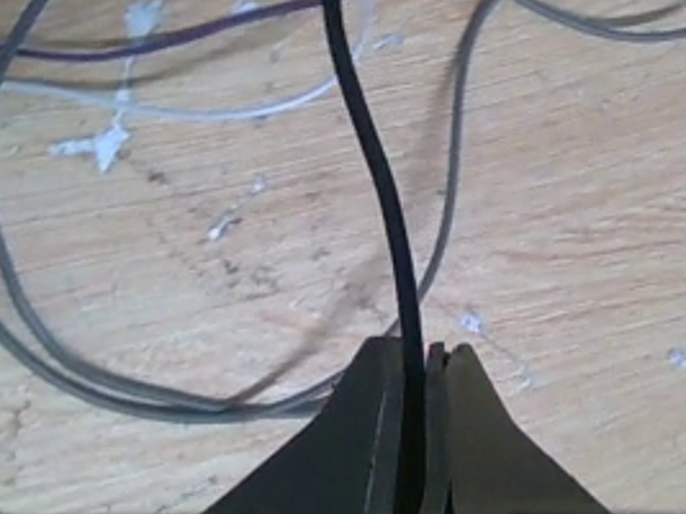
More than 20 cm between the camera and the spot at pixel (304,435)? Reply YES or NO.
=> NO
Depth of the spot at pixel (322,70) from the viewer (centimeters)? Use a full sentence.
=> Measured from the camera, the spot at pixel (322,70) is 25 cm away.
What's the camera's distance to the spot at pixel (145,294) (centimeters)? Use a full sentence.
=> The camera sees the spot at pixel (145,294) at a depth of 24 cm.
